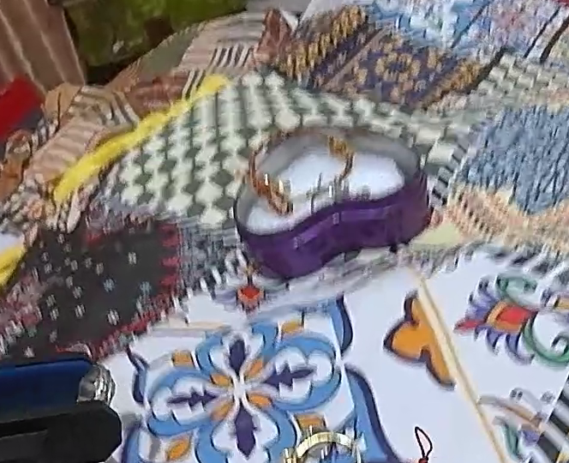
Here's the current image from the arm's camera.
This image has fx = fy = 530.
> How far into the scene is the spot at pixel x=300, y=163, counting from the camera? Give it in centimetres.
About 32 cm
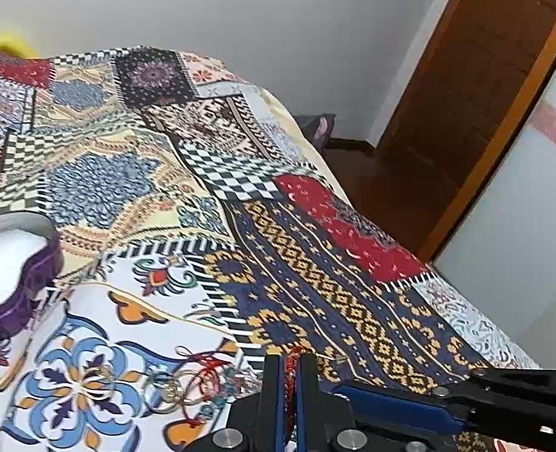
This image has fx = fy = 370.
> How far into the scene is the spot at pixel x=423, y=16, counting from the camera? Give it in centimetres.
About 183 cm
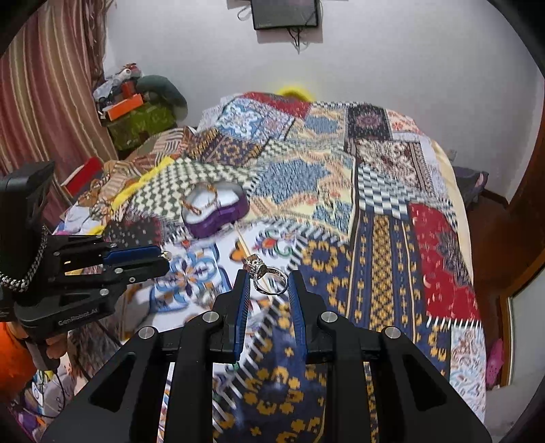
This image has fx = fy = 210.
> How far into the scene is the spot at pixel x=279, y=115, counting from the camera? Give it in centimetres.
About 62 cm
